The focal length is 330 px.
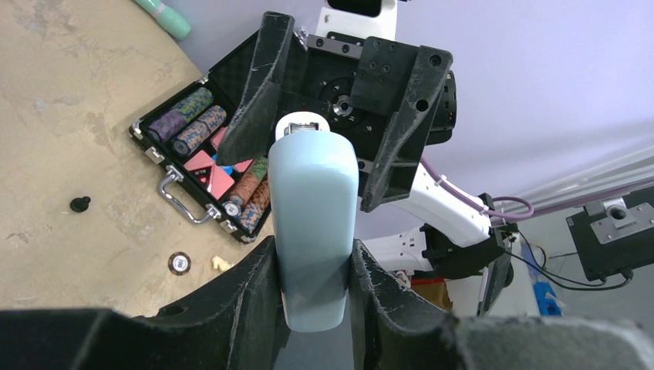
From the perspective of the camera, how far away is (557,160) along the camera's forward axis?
743mm

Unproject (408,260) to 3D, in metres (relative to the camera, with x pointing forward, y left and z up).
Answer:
(0.543, -0.125, -0.119)

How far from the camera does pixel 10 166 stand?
421 mm

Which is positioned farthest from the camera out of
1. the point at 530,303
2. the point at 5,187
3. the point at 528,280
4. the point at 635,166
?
the point at 528,280

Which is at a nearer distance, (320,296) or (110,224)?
(320,296)

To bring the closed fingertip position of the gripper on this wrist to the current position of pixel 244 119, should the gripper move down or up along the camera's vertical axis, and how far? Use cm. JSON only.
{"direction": "up", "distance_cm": 6.3}

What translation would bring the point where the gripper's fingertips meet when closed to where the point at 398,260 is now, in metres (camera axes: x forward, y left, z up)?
(0.404, -0.118, -0.098)

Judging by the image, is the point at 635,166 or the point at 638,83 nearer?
the point at 638,83

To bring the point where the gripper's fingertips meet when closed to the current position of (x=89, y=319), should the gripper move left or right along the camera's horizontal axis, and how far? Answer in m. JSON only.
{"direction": "left", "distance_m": 0.016}

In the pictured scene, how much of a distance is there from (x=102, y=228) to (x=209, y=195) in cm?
17.3

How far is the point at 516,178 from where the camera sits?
78.9 cm

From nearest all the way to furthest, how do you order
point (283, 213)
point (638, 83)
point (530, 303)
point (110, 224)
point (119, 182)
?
1. point (283, 213)
2. point (110, 224)
3. point (119, 182)
4. point (638, 83)
5. point (530, 303)

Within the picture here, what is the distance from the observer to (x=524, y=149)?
74.1cm

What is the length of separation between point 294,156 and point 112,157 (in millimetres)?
551

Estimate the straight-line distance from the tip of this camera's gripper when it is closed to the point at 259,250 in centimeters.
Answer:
3.3

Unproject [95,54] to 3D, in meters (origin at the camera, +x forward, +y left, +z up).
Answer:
(0.560, 0.405, 0.228)

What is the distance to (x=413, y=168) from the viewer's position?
0.232 meters

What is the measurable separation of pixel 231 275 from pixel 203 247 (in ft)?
1.814

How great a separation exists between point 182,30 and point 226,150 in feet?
2.187

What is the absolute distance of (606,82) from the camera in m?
0.631

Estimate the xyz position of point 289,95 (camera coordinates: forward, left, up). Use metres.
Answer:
(0.237, 0.031, 0.066)

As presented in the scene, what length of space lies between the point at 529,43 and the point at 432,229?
407mm

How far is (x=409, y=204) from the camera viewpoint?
1.416ft

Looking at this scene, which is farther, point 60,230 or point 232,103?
point 232,103

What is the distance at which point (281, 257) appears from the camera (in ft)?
0.390

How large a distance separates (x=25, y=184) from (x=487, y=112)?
31.46 inches

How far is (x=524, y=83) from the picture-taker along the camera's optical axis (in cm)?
65.9
